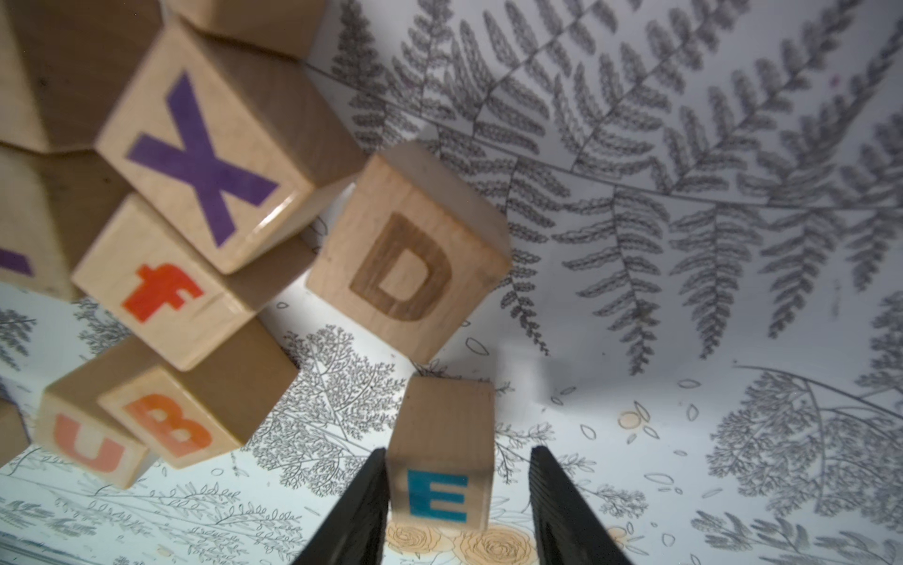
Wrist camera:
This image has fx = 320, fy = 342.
- If the rule is 'grab the plain-wood letter block at (x=224, y=136) unless it is closer to the camera than the cube at (x=440, y=456)', should the plain-wood letter block at (x=224, y=136) be grabbed?
- no
- From the camera's view, which side of the plain-wood letter block at (x=224, y=136) faces away from the cube at (x=440, y=456), right or left, so a sideways reach there won't hit the cube at (x=440, y=456)?
- left
- If I exchange the positions of the plain-wood letter block at (x=224, y=136) and the cube at (x=440, y=456), which way does the plain-wood letter block at (x=224, y=136) travel in this photo, right or left?
- right
- If this were one lens of a stereo pair, which would show the smaller disparity between left and right images: the plain-wood letter block at (x=224, y=136) or the cube at (x=440, y=456)?
- the cube
